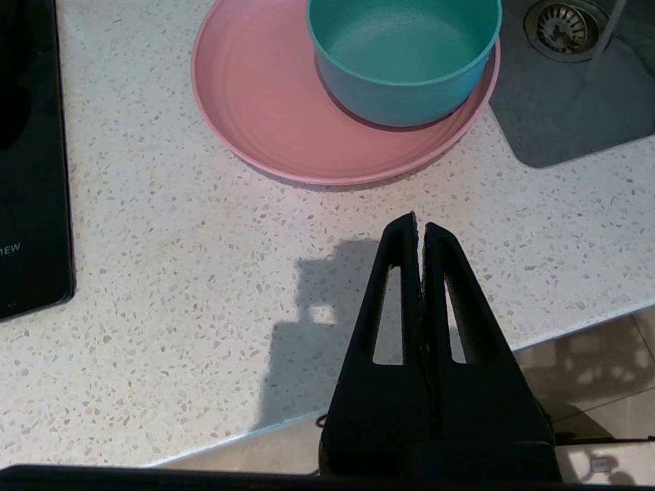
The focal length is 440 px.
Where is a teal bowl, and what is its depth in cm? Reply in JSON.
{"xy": [406, 58], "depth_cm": 30.0}
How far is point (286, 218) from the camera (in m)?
0.27
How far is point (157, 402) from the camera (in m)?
0.24
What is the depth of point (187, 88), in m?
0.31
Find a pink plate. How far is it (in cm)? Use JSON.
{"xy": [262, 95], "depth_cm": 29.4}
